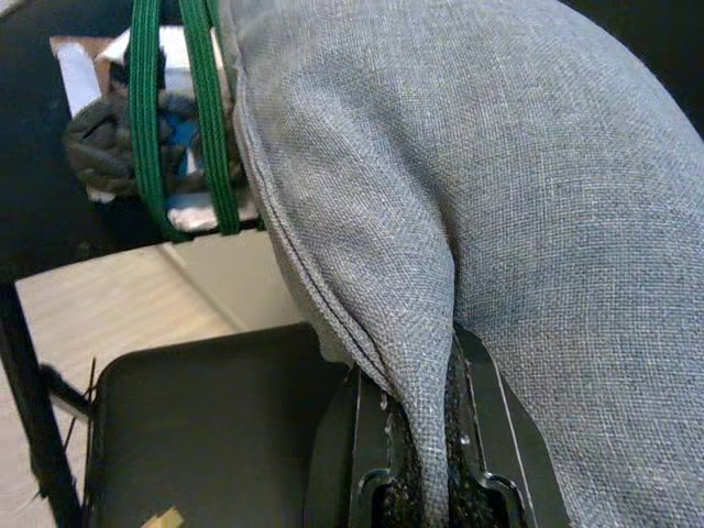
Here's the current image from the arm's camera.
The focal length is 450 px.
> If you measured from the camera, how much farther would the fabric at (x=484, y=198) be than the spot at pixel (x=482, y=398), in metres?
About 0.025 meters.
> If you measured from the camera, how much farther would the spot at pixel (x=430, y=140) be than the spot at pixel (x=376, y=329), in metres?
About 0.025 meters.
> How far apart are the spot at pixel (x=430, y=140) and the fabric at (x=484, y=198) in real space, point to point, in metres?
About 0.019 meters.
